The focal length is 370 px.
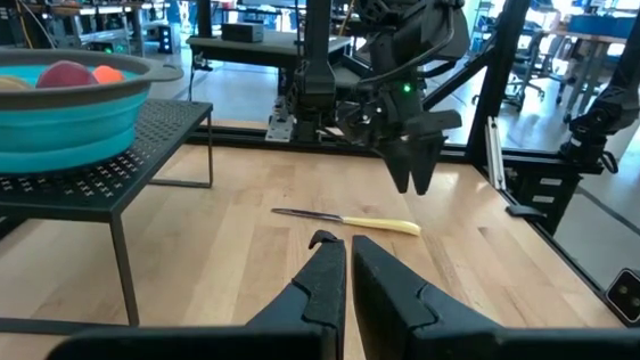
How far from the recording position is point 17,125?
0.828ft

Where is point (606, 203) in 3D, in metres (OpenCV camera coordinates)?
(2.015, 0.165, 2.613)

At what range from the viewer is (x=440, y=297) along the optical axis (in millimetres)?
68

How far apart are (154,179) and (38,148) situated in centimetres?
32.8

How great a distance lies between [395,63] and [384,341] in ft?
1.383

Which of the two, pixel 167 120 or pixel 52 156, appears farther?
pixel 167 120

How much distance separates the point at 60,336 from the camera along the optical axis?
31.7 cm

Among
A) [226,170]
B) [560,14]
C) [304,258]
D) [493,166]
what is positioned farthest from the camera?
[560,14]

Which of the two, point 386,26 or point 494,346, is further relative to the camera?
point 386,26

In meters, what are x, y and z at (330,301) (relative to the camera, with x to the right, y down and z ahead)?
(0.002, 0.022, 0.066)

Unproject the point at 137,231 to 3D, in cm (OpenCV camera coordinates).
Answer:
(-23.6, 6.7, 46.7)

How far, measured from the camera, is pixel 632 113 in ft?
2.448

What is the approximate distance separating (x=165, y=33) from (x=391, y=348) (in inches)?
208.13

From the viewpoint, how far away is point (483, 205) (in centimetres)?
62.1

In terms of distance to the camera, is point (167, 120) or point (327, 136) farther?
point (327, 136)

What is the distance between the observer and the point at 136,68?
0.377m

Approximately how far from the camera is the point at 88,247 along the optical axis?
42.9 cm

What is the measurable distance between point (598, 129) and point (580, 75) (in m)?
3.737

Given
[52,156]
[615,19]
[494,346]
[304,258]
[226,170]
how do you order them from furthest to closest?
[615,19]
[226,170]
[304,258]
[52,156]
[494,346]

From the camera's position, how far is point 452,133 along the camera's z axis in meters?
0.878

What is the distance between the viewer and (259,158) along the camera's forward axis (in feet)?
2.335

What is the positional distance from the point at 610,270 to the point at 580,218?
56.4 centimetres

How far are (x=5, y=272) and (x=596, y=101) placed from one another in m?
1.019
